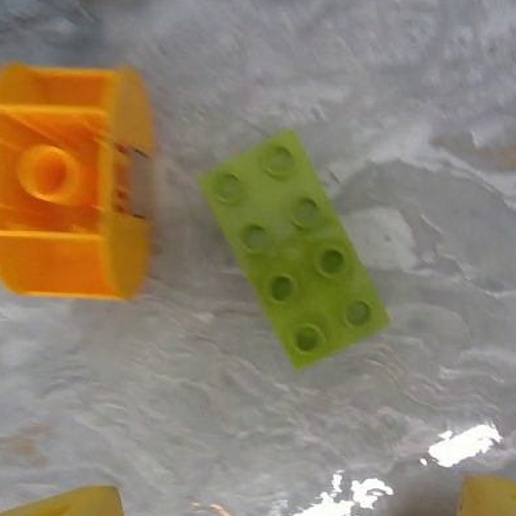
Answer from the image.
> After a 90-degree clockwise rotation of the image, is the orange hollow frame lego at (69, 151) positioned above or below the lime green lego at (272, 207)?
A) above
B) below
A
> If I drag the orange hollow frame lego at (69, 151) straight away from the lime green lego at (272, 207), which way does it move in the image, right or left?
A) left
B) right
A
